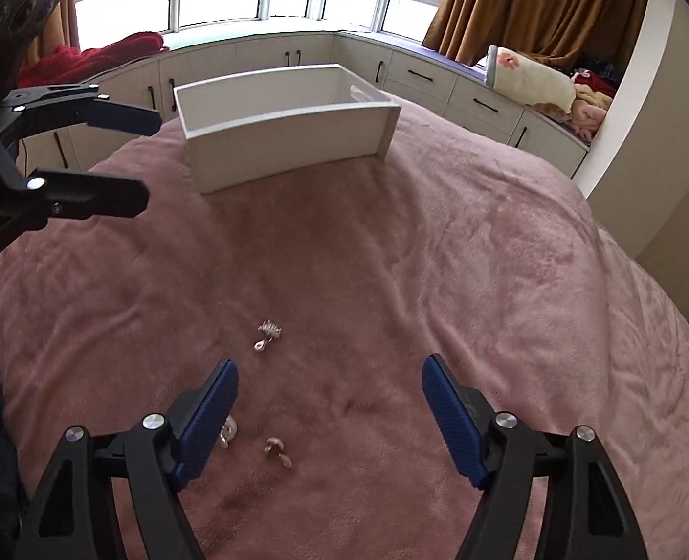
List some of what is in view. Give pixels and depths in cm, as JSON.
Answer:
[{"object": "box", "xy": [283, 136], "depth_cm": 33.4}, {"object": "sparkly earring", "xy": [268, 335], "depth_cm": 25.7}, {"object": "small gold stud", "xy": [277, 451], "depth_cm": 20.3}]

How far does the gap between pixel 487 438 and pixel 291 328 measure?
0.214 meters

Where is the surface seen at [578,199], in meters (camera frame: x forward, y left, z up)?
(0.429, -0.449, 0.152)

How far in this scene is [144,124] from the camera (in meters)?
0.143

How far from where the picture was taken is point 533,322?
10.55 inches

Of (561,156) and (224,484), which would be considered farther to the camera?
(561,156)

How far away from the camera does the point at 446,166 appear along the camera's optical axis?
1.483ft

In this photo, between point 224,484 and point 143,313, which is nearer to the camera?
point 224,484

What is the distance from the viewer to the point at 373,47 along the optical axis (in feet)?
4.006

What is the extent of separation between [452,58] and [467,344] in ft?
5.894

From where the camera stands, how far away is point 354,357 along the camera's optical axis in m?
0.256

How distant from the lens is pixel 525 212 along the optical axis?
15.40 inches

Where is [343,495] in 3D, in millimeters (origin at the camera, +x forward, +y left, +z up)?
(184, -1, -161)

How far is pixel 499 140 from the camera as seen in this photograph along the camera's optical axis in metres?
1.227

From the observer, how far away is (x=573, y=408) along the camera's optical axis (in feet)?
0.663

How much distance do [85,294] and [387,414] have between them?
32.6 centimetres

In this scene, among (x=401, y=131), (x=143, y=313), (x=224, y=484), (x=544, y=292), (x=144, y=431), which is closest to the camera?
(x=144, y=431)

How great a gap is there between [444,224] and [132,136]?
0.998 m
